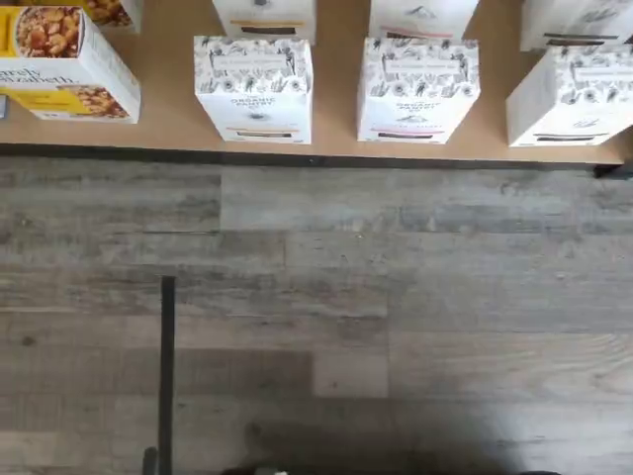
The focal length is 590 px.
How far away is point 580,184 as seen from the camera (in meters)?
0.878

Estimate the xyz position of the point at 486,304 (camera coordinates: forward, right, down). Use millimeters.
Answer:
(857, 231, 80)

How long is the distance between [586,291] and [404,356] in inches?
10.92

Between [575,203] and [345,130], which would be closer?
[345,130]

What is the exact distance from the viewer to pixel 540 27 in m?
0.757

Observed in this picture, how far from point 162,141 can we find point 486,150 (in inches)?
17.32

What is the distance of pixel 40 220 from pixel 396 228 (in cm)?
52.0

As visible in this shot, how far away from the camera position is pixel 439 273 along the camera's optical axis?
862 millimetres

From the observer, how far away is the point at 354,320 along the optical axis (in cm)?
85.5

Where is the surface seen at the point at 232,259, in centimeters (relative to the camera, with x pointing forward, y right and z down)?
(86.8, -13.4, 1.7)

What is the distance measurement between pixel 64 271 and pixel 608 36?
31.60 inches

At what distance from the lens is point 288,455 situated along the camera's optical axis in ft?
2.742

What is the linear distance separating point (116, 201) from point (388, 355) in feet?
1.494

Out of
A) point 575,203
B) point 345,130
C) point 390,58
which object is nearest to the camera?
point 390,58

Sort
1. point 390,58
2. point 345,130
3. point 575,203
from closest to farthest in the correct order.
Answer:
point 390,58
point 345,130
point 575,203

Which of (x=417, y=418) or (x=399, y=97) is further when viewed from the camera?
(x=417, y=418)

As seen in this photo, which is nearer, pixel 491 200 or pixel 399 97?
pixel 399 97

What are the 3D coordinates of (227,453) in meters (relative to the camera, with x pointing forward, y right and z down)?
(0.837, -0.135, 0.287)

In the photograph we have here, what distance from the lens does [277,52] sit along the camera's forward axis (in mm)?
628

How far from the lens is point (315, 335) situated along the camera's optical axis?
0.854 meters

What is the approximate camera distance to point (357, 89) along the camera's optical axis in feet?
2.672

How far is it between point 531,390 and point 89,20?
0.727m

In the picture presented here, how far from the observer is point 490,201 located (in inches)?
34.47
